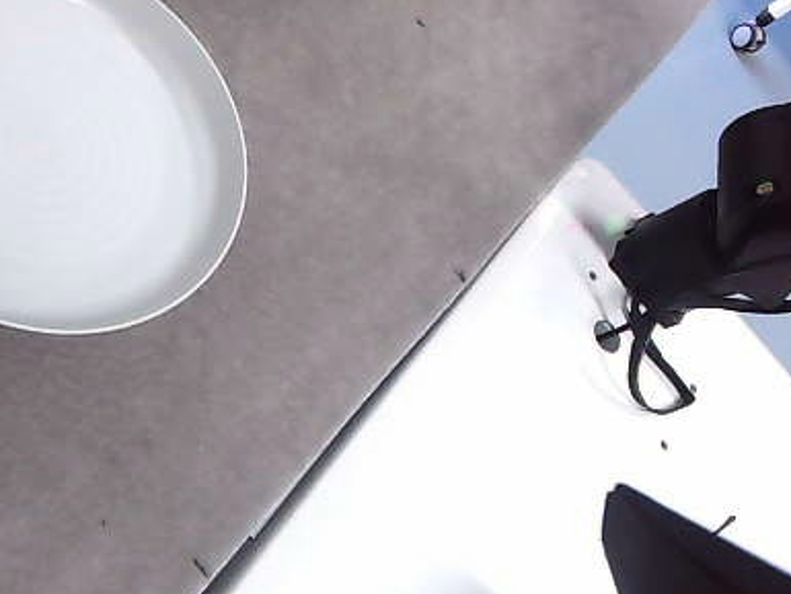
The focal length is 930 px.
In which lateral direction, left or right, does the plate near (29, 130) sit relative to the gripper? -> Easy: left.
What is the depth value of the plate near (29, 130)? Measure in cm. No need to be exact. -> 41cm or so.
